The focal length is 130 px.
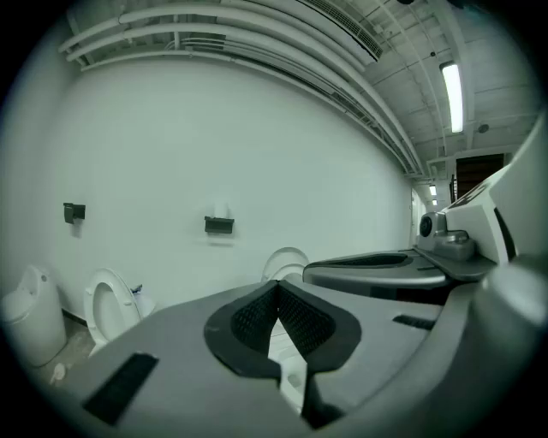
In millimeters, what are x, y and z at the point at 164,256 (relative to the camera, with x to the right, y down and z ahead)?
(-694, 240, 652)

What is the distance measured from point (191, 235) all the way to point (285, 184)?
2.480 ft

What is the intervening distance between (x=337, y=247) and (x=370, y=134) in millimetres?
1902

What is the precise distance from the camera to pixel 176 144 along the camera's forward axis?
0.66 metres

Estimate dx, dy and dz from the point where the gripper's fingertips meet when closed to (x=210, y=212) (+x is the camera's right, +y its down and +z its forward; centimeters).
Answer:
(-42.0, -8.9, 66.1)

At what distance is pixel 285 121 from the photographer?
38.22 inches

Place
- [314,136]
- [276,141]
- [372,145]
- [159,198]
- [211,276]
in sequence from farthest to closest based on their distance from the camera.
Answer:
[372,145] → [314,136] → [276,141] → [211,276] → [159,198]

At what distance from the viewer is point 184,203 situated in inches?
27.66

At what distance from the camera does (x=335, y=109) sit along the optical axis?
1.24 m

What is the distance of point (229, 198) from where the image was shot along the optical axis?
0.82 meters

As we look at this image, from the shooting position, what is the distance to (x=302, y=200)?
104.9cm

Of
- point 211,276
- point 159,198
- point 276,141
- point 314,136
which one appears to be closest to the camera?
point 159,198

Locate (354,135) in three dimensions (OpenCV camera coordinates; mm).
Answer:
(1041, -1094, 1379)

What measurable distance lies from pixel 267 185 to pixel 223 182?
0.31 meters

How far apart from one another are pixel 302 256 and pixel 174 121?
1263mm

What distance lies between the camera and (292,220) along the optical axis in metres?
1.01

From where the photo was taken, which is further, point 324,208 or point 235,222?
point 324,208

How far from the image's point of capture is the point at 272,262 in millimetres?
688

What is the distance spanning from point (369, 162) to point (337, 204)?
1003mm

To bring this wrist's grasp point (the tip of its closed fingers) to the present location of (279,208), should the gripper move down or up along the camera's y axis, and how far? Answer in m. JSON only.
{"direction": "up", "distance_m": 0.128}

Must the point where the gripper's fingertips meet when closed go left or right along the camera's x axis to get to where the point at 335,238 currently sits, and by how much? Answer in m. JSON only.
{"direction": "right", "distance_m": 0.596}

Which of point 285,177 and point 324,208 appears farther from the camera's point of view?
point 324,208

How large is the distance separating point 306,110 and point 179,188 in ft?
4.36

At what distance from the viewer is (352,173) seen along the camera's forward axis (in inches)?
52.43

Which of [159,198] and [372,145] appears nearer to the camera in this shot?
[159,198]

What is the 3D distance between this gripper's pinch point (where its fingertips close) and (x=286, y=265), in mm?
599

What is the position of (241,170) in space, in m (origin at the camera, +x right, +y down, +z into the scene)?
(-0.233, -0.327, 0.841)
